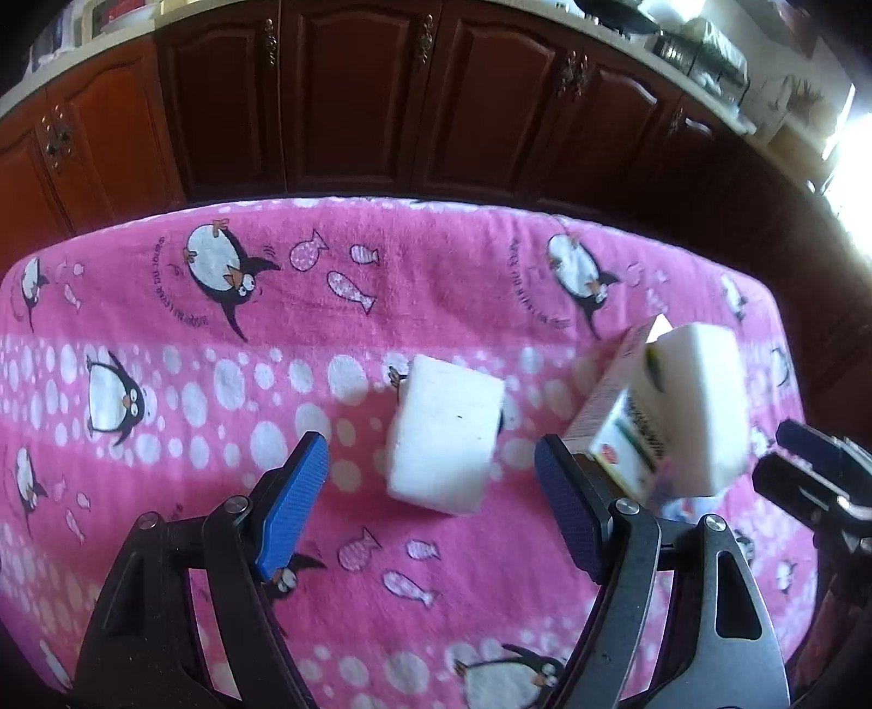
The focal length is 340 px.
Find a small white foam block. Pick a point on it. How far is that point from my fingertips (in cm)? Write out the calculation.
Where the fingertips would meet: at (430, 444), depth ~ 13.1 cm
Small white foam block: at (446, 422), depth ~ 12.9 cm
Forward = object depth - fingertip depth = 12.9 - 13.1 = -0.2 cm
Right of the fingertips ~ 0.6 cm
Down from the fingertips ~ -0.9 cm
Total distance = sqrt(forward**2 + right**2 + down**2) = sqrt((-0.2)**2 + 0.6**2 + (-0.9)**2) = 1.1 cm
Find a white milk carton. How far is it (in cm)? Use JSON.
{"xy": [619, 427], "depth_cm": 13.5}
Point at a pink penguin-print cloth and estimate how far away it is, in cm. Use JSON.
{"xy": [170, 353], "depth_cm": 14.0}
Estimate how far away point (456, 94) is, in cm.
72.2
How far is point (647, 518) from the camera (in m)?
0.063
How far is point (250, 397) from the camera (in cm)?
14.6
